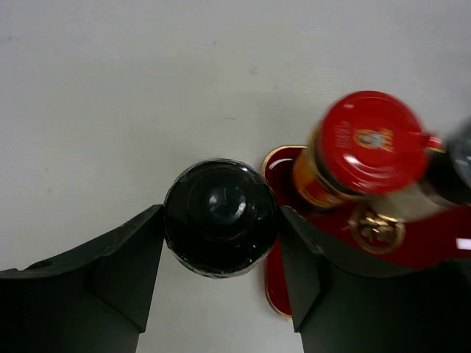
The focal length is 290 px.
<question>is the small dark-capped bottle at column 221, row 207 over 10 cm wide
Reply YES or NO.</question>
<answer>NO</answer>
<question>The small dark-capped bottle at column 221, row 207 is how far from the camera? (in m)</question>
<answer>Around 0.129 m.</answer>
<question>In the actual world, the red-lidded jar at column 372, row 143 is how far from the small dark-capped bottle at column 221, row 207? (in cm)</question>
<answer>approx 10.7 cm</answer>
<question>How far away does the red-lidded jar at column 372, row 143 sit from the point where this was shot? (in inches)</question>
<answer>Looks like 6.9 in.</answer>
